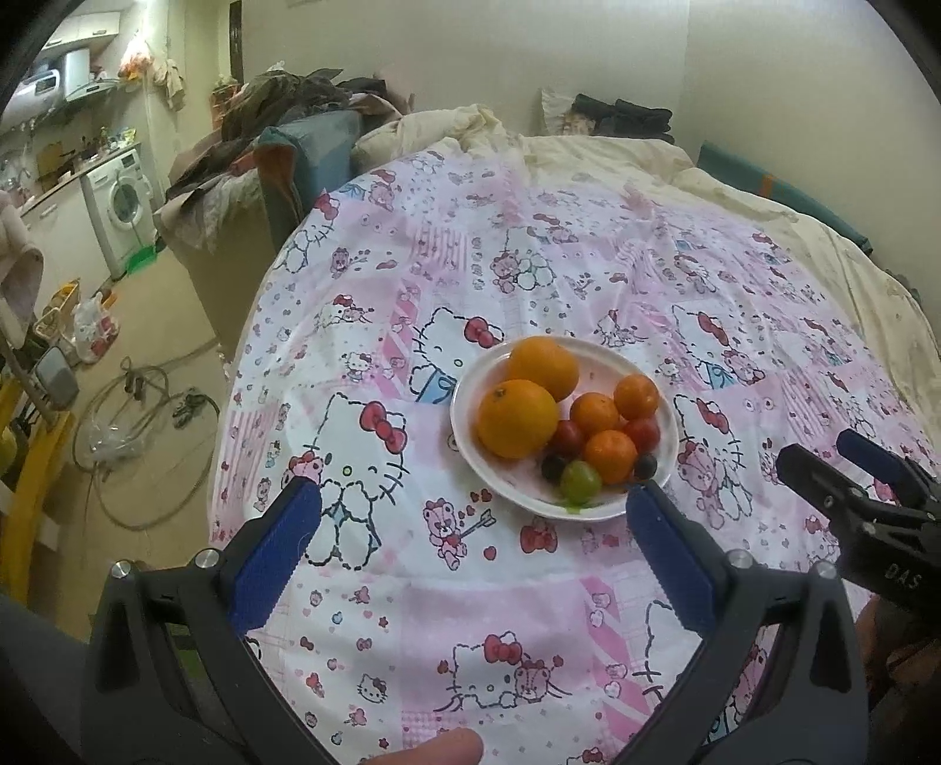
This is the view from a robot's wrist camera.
**Work out how far the green grape at [580, 484] is from the camera's viewpoint. Round it.**
About 10in

**Give me the range from the camera to the white plate. Round it.**
About 10in

**If I'm looking through this camera, how far away is the hose? Round it.**
About 33in

**How far is the white plate at [517, 482] located from the hose at [184, 412]? Round it.**
About 42in

